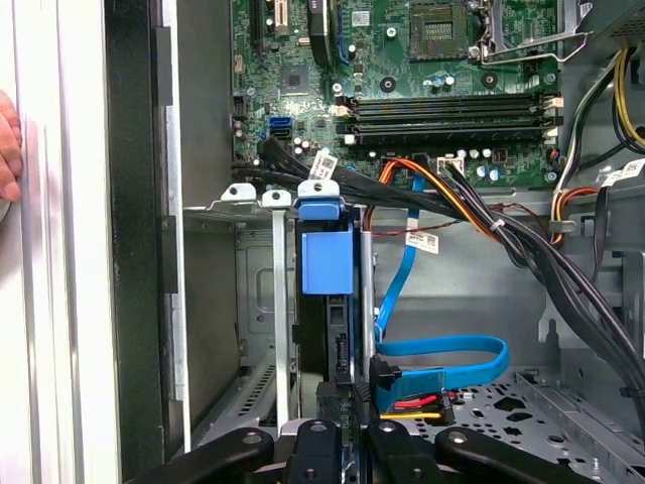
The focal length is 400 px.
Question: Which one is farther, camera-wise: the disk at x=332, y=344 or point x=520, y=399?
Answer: Point x=520, y=399, it's more distant.

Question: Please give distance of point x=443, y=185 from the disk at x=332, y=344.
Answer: Estimated: 13.7 cm.

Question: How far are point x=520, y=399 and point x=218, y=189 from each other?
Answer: I'd say 25.7 cm.

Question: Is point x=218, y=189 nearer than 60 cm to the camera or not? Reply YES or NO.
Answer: YES.

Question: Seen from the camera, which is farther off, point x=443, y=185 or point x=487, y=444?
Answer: Point x=443, y=185, by depth.

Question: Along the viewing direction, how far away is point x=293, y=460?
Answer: That's 9.0 cm.

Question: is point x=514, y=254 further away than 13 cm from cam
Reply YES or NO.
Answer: YES.

